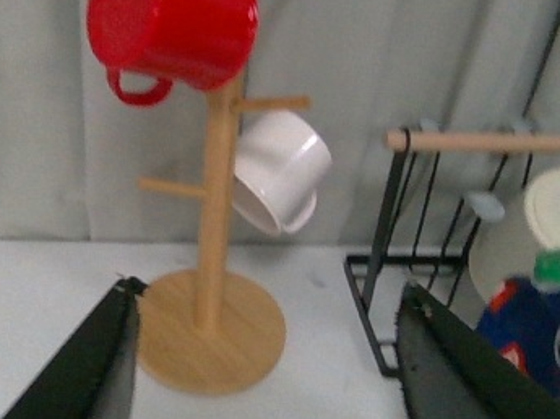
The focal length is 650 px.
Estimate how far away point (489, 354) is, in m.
0.08
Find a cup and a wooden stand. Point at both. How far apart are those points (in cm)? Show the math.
Cup: pixel (172, 20), depth ≈ 32.3 cm
Wooden stand: pixel (213, 333), depth ≈ 50.0 cm
Offset in the image plane ≈ 20.8 cm
Depth offset = 50.0 − 32.3 = 17.7 cm
Straight-line distance = √(offset in the image plane² + depth offset²) = √(20.8² + 17.7²) = 27.3 cm
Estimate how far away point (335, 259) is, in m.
0.60
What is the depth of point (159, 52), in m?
0.33
